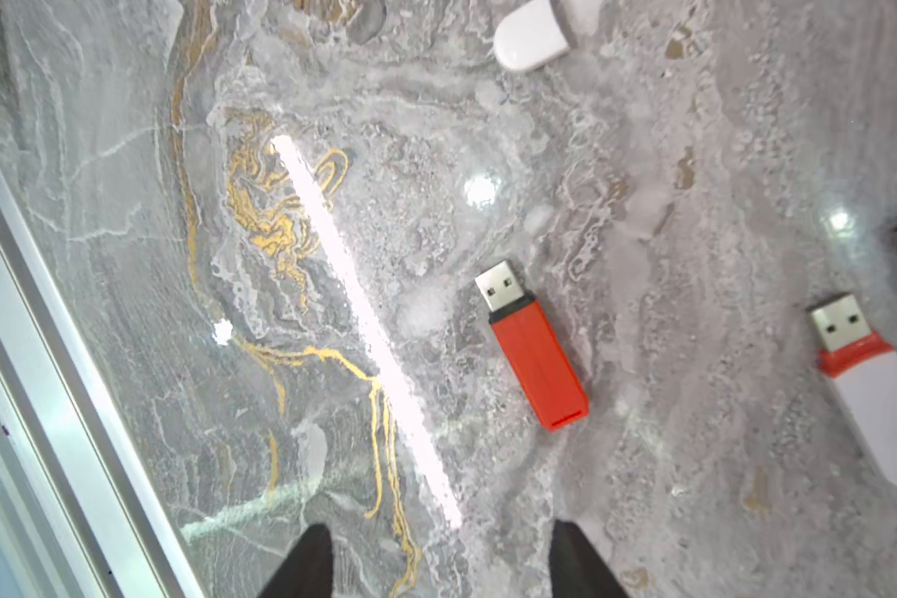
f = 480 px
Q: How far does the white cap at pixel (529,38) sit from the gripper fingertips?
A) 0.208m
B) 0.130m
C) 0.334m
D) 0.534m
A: B) 0.130m
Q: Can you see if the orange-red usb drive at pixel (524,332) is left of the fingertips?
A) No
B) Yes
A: A) No
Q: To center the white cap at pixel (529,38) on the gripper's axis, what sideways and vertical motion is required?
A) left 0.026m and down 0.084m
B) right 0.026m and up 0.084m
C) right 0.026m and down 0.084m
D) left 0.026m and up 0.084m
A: B) right 0.026m and up 0.084m
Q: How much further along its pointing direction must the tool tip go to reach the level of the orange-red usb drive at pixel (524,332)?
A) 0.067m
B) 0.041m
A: A) 0.067m
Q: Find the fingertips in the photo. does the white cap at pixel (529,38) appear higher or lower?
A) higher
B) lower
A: A) higher
